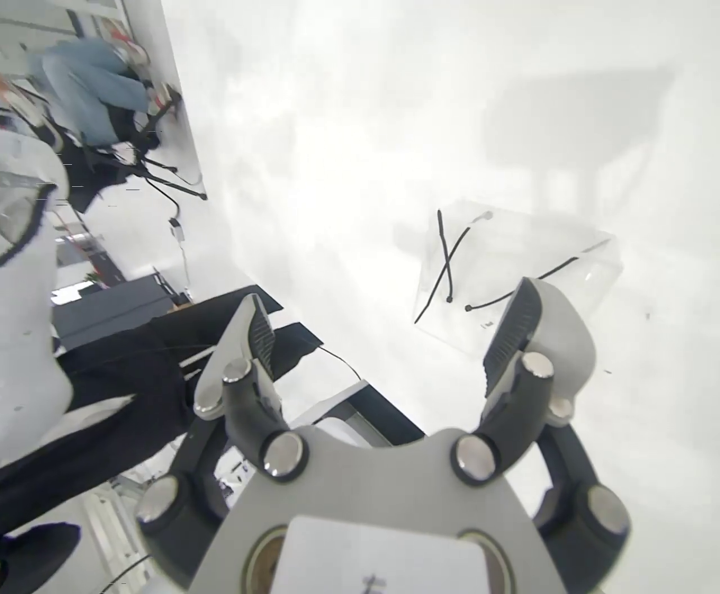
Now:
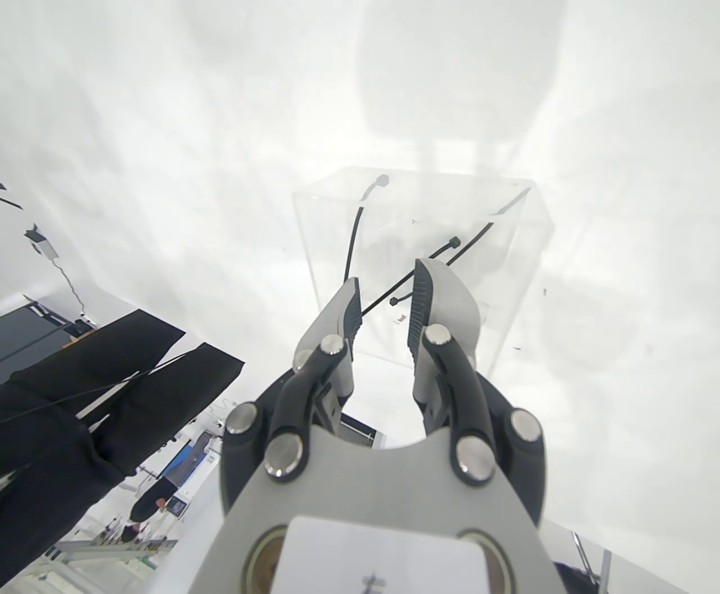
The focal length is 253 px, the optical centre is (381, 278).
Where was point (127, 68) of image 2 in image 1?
[328, 114]
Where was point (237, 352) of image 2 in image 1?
[322, 333]
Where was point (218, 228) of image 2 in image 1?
[348, 225]
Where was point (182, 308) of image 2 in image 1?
[291, 287]
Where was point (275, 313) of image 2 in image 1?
[369, 301]
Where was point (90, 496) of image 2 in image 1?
[170, 433]
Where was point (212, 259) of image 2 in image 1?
[333, 249]
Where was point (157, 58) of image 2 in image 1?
[352, 109]
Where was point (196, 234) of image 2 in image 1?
[328, 228]
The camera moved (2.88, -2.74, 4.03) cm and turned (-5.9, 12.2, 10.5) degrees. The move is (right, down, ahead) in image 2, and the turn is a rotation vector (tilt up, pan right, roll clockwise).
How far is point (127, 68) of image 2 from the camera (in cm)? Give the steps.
Match in image 1: (328, 114)
Lens distortion: small
Without the rotation = (328, 114) rotated by (5.9, -12.2, -10.5) degrees = (223, 77)
Parallax in x = 223 − 127 = 96 px
Pixels from centre = 223 − 381 = -158 px
Depth = (focal length × move right − pixels from centre × move ahead) ÷ parallax = (253 × 2.88 − (-158) × 4.03) ÷ 96 = (728.64 − (-636.74)) ÷ 96 = 1365.38 ÷ 96 = 14.2 cm
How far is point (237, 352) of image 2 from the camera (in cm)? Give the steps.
Match in image 1: (322, 333)
Lens distortion: small
Without the rotation = (322, 333) rotated by (5.9, -12.2, -10.5) degrees = (273, 325)
Parallax in x = 273 − 237 = 36 px
Pixels from centre = 273 − 381 = -108 px
Depth = (focal length × move right − pixels from centre × move ahead) ÷ parallax = (253 × 2.88 − (-108) × 4.03) ÷ 36 = (728.64 − (-435.24)) ÷ 36 = 1163.88 ÷ 36 = 32.3 cm
